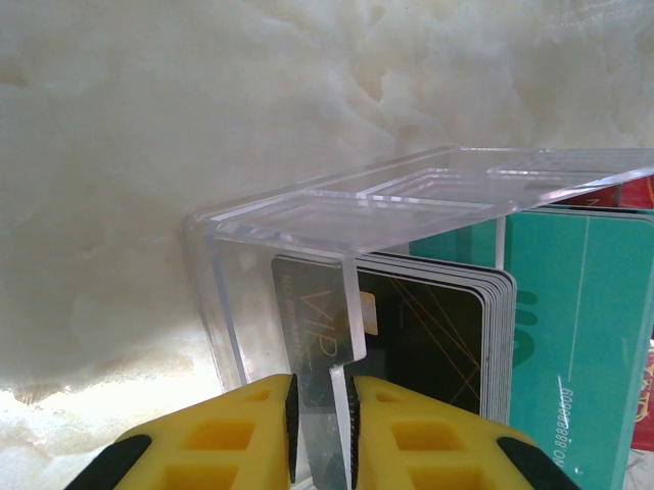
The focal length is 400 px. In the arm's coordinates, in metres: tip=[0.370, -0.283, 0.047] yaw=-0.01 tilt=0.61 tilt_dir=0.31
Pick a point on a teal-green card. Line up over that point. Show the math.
Teal-green card: pixel (579, 264)
Spot straight below the gripper: (265, 340)
Gap right in the picture ~ 0.051 m
Gap up in the picture ~ 0.031 m
Picture right, in the arm's axes = (cos(yaw), sin(yaw)) = (cos(-0.01), sin(-0.01)) = (1.000, -0.010)
Picture up, in the arm's axes = (-sin(yaw), cos(yaw)) = (0.010, 1.000)
Move = gap right * picture right + gap up * picture up = 0.051 * (1.000, -0.010) + 0.031 * (0.010, 1.000) = (0.051, 0.030) m
Target = tip + move = (0.370, -0.283) + (0.051, 0.030) = (0.421, -0.253) m
Length of the move = sqrt(0.051**2 + 0.030**2) = 0.059 m
Lined up to begin with (within 0.02 m)? 0.059 >= 0.02, so no
